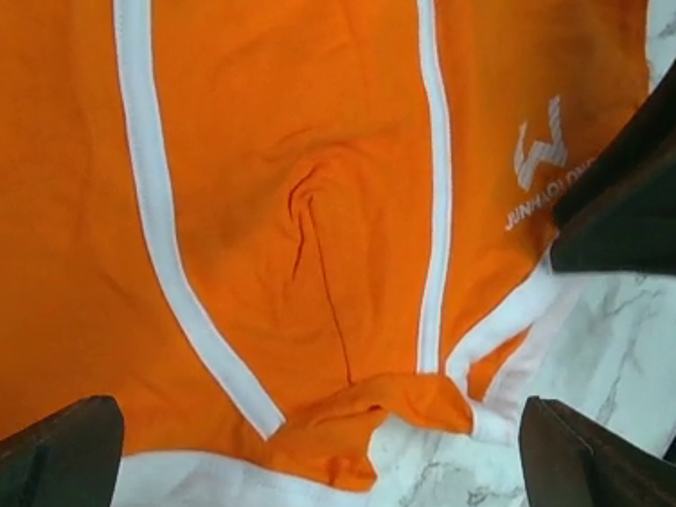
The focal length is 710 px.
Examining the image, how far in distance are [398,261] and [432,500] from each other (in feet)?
0.35

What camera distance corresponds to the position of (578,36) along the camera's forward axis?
304mm

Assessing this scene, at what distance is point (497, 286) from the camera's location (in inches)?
11.22

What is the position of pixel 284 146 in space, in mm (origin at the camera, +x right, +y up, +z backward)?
(-16, 32, -219)

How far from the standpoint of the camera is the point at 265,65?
213 mm

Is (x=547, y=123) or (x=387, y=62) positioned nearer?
(x=387, y=62)

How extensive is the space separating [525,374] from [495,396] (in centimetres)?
2.0

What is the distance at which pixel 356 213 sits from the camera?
0.24 metres

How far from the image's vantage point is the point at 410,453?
0.902 ft

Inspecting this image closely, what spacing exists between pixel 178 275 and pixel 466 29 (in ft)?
0.46

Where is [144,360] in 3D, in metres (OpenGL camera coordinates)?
(-0.054, -0.030, -0.198)

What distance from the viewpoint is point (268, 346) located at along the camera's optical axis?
0.22 metres

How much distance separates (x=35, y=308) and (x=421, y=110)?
0.472ft

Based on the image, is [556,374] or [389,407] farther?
[556,374]

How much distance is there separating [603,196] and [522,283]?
48mm

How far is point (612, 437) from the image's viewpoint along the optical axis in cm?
11.3

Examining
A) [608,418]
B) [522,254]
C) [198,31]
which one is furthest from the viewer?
[608,418]

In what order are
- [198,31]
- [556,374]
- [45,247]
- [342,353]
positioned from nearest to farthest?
[45,247]
[198,31]
[342,353]
[556,374]

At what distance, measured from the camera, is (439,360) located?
264mm

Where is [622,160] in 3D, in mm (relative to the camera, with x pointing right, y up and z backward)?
(112, 36, -278)

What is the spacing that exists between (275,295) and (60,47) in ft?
0.29

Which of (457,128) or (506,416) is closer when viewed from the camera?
(457,128)

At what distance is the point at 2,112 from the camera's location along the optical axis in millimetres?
176
